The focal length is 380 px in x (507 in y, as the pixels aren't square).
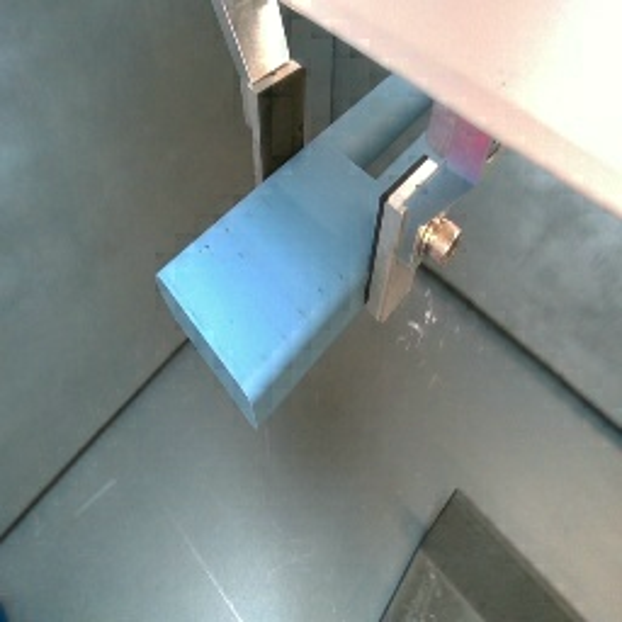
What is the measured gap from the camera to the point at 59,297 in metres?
0.26

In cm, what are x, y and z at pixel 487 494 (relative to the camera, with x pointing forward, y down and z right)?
(26.6, 9.6, 12.9)

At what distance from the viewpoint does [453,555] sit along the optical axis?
235mm

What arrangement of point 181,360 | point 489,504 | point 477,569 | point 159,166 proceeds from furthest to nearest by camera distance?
point 181,360 → point 159,166 → point 489,504 → point 477,569

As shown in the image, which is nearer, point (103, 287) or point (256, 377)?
point (256, 377)

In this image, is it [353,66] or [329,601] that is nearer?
[329,601]

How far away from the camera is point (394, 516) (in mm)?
261

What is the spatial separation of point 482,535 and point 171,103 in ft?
1.01

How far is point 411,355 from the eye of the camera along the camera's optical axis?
0.31 m

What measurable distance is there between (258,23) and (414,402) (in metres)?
0.23

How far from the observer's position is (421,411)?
290 millimetres

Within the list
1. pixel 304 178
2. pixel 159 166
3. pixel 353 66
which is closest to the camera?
pixel 304 178

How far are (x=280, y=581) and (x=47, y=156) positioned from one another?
0.26m

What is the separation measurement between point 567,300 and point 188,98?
0.31m

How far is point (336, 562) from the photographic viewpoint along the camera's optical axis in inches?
9.83

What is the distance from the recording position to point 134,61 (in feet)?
0.89

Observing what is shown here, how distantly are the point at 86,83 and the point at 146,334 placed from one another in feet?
0.45

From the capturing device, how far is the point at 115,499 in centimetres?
26.6

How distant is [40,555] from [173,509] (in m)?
0.09

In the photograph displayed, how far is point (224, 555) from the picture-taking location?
0.25m

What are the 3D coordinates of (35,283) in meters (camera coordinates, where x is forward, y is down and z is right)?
(0.250, -0.015, -0.179)

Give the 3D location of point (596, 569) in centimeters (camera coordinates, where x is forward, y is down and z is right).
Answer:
(24.7, 12.6, 19.1)

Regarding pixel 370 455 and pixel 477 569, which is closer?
pixel 477 569
